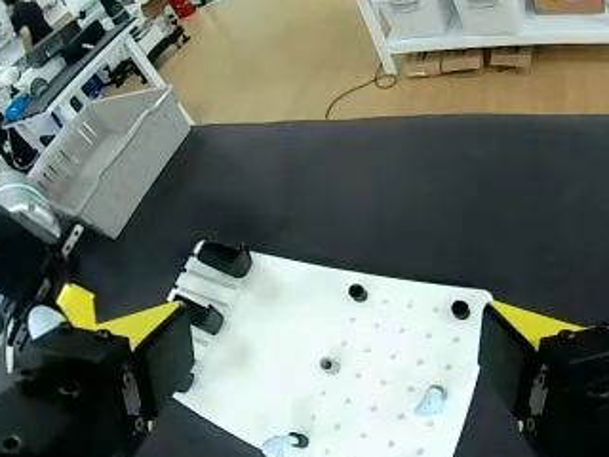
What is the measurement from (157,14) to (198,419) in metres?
4.325

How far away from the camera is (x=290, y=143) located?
0.467 meters

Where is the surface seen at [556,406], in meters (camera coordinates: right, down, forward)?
(0.048, 0.038, 0.063)

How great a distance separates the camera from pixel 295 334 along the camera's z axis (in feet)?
1.023

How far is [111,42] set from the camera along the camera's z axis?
1661mm

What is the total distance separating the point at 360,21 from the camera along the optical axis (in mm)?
2158

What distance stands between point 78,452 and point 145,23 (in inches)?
160.31

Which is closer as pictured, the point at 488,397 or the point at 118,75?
the point at 488,397

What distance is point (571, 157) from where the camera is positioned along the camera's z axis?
0.281 metres

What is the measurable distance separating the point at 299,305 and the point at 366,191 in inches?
4.87

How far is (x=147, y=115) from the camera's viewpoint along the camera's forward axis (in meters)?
0.524

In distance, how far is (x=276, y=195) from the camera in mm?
425

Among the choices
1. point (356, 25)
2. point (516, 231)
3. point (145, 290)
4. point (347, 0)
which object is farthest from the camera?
point (347, 0)

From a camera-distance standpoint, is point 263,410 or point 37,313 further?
point 263,410

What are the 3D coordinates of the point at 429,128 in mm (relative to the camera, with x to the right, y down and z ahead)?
(123, -98, 378)

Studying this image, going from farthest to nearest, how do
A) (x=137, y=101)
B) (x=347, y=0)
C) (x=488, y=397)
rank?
1. (x=347, y=0)
2. (x=137, y=101)
3. (x=488, y=397)

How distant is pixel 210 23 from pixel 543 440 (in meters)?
4.005

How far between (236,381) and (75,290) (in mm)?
144

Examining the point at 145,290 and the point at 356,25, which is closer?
the point at 145,290

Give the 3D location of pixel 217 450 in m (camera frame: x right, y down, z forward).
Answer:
(-0.073, 0.181, 0.286)

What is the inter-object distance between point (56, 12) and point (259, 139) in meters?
4.608

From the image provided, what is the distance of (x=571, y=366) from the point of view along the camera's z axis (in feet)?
0.201

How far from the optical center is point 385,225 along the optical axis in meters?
0.338
